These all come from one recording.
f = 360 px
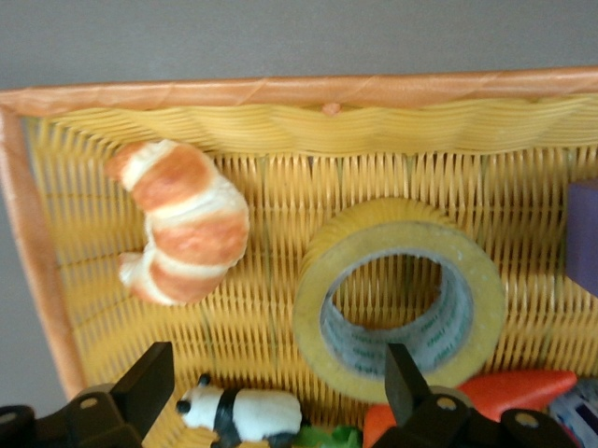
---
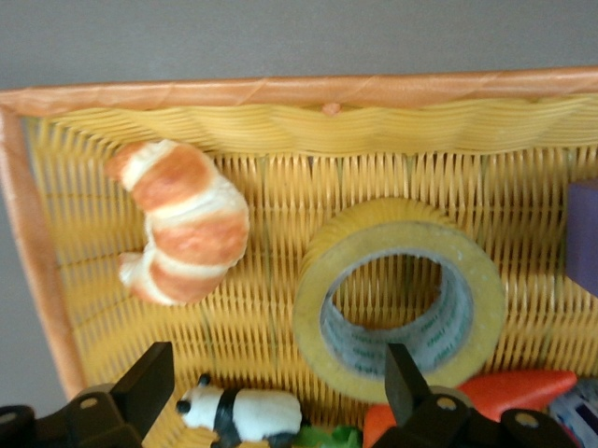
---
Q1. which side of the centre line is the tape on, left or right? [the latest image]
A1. right

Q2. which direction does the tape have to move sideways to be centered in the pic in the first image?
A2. left

